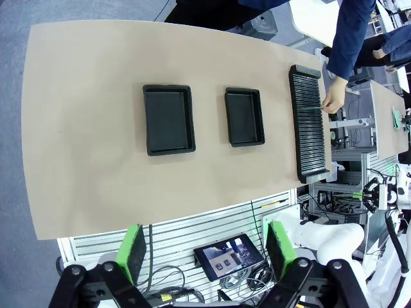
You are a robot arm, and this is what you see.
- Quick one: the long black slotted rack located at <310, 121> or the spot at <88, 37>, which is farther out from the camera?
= long black slotted rack located at <310, 121>
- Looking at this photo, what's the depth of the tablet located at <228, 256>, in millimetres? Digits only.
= 828
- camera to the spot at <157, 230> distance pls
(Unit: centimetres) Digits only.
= 77.6
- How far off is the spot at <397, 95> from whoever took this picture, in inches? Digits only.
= 66.1
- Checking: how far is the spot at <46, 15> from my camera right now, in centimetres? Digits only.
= 108.6
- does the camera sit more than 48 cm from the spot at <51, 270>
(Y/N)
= Y
